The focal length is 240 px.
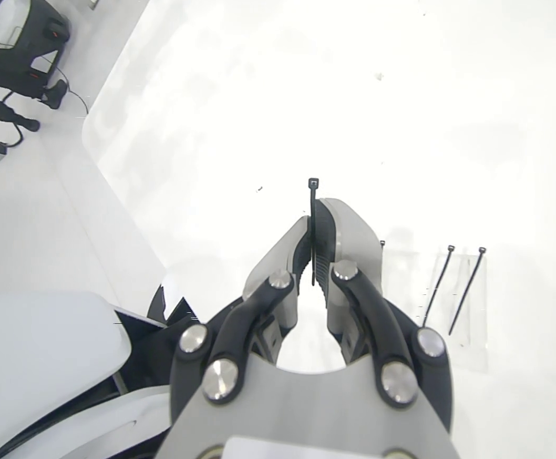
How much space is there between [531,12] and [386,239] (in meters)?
0.271

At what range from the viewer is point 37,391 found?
0.320 meters

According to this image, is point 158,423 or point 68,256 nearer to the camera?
point 158,423

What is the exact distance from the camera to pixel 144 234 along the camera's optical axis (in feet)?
1.469

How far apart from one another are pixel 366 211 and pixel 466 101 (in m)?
0.157

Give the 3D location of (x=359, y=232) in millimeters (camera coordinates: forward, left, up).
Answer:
(98, -36, -1)

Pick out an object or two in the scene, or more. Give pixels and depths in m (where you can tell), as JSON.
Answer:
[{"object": "bench", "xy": [428, 85], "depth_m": 0.230}, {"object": "clear sheet", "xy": [472, 344]}]

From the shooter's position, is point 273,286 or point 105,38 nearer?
point 273,286

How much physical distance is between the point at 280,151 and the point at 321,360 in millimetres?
268

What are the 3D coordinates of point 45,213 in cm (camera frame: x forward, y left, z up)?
(235.3, 197.3, 15.4)

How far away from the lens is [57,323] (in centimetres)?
37.5

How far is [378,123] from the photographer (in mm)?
256

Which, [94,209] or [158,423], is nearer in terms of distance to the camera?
[158,423]

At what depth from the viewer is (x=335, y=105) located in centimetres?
28.5

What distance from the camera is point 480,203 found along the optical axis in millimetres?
203

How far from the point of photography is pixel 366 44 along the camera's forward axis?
0.876 feet

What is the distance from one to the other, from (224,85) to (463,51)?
0.330 metres

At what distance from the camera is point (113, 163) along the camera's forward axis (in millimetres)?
509
